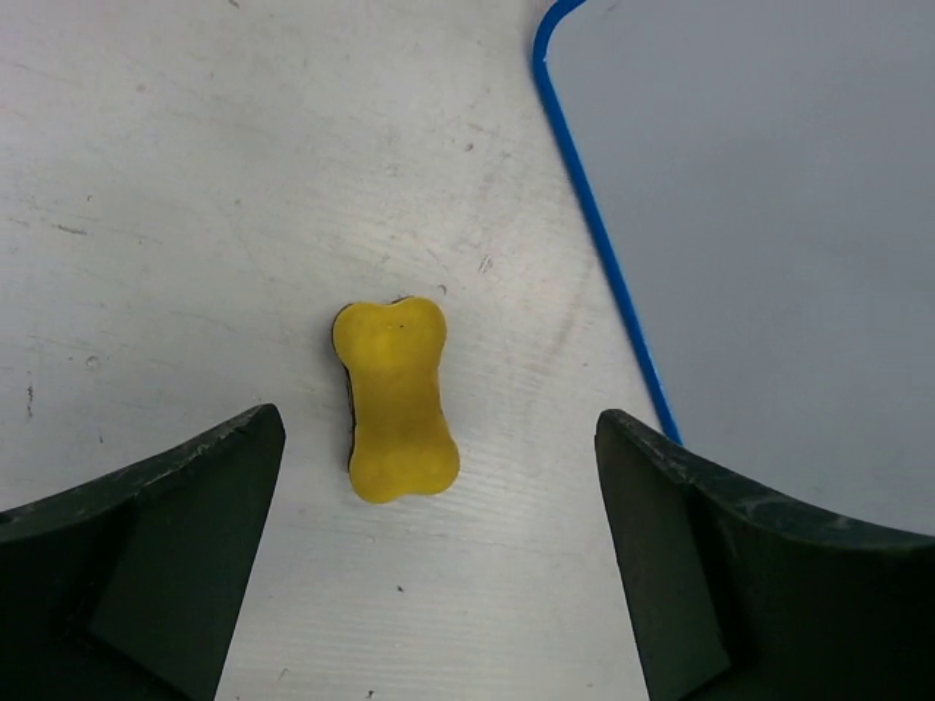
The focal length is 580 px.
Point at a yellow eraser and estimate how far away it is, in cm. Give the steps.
Location: (387, 343)
Endpoints: (386, 305), (409, 492)
Size in the image = sqrt((409 - 386)**2 + (492 - 305)**2) = 188 px
Actual size ~ 6.7 cm
Distance from the camera = focal length * actual size / size in the image = 580 * 6.7 / 188 = 20.7 cm
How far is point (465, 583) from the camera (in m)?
0.236
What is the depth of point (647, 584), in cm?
10.9
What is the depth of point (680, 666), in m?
0.094
